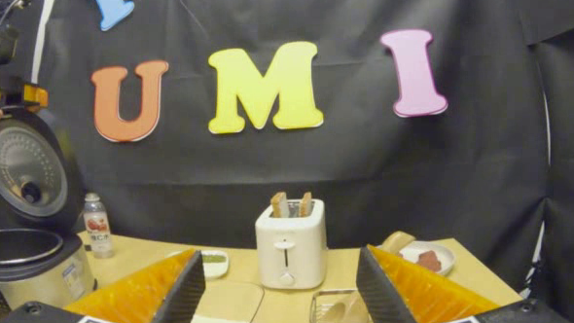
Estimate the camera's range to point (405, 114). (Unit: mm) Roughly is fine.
Approx. 846 mm.
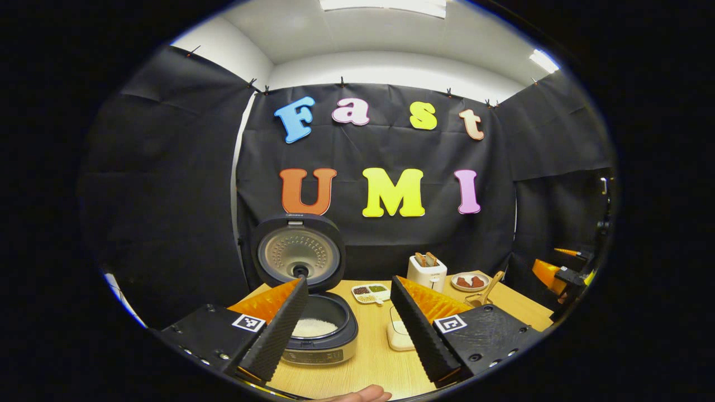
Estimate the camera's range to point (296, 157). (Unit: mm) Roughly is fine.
Approx. 918 mm.
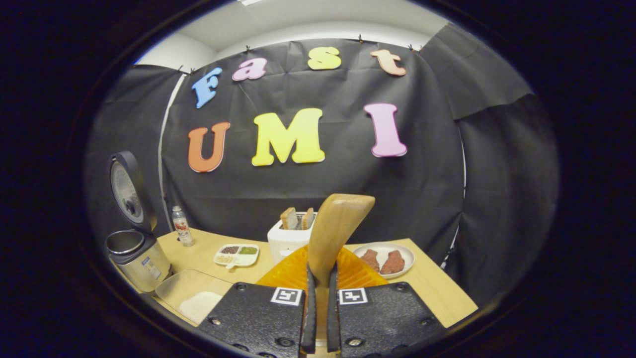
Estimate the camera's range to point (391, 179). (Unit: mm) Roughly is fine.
Approx. 653 mm.
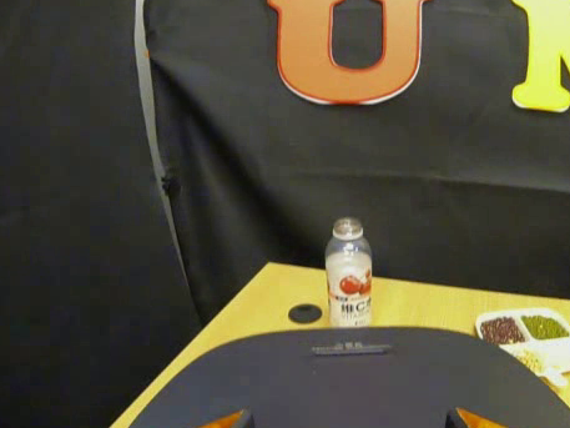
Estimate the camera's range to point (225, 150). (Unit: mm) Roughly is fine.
Approx. 813 mm.
